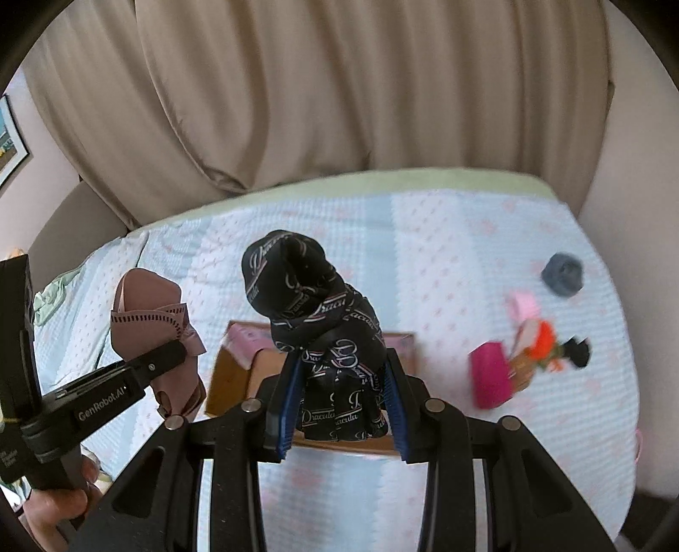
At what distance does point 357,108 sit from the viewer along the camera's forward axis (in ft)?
2.06

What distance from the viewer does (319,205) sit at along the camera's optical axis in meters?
0.66

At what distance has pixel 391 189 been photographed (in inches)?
25.19

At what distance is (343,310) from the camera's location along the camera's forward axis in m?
0.10

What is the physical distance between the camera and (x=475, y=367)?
34.4 centimetres

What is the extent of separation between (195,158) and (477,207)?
2.802 ft

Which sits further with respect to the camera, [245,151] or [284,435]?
[245,151]

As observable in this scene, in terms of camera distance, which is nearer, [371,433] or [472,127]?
[371,433]

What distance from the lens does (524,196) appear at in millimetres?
538

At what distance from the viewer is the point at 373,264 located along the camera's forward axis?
53.9cm

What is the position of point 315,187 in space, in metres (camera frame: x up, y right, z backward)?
(0.298, -0.072, -0.714)

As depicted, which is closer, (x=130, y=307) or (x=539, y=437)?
(x=130, y=307)

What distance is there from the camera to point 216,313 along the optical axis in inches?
21.90

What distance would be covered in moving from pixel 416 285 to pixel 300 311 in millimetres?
425

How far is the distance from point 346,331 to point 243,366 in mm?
431

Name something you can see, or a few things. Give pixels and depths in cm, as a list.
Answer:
- black cloth [323, 323]: 10.3 cm
- grey roll [562, 274]: 36.5 cm
- pale pink roll [524, 306]: 39.1 cm

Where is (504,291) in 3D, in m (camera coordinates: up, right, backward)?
(-0.003, 0.325, -0.442)

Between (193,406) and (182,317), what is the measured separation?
0.08 m
